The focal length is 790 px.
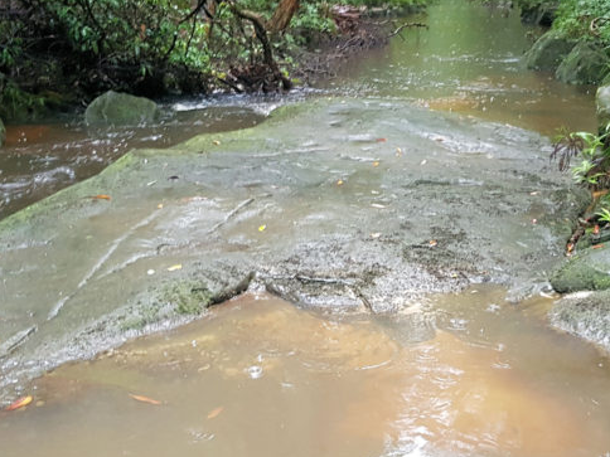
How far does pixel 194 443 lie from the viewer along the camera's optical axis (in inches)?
117

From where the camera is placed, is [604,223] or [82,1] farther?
[82,1]

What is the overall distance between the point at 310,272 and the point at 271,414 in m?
1.35

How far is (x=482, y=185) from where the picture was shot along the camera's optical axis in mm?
5970

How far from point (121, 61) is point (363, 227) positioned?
5899mm

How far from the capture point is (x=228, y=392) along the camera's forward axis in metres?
3.32

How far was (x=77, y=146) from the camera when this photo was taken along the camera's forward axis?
316 inches

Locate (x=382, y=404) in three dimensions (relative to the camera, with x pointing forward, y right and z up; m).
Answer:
(3.21, 0.32, -0.72)

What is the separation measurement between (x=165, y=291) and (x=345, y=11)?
567 inches

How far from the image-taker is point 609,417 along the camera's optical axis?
10.1 ft

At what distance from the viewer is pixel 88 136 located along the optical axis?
8429mm

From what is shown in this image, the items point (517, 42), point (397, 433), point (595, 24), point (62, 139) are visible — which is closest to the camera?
point (397, 433)

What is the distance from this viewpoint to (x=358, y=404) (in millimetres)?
3213

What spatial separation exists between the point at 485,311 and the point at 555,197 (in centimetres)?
204

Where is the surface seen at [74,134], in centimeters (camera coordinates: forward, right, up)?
(854, -240, 99)

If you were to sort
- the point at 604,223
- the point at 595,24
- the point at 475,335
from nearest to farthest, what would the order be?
the point at 475,335 < the point at 604,223 < the point at 595,24

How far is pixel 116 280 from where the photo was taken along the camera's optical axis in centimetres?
426

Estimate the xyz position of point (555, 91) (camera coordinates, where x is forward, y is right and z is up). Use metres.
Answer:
(10.50, 3.37, 1.85)

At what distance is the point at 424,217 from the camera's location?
5.25 m

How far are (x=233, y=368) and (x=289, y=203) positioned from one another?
223 cm

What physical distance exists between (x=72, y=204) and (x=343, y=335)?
2473 millimetres

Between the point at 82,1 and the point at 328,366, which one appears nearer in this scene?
the point at 328,366
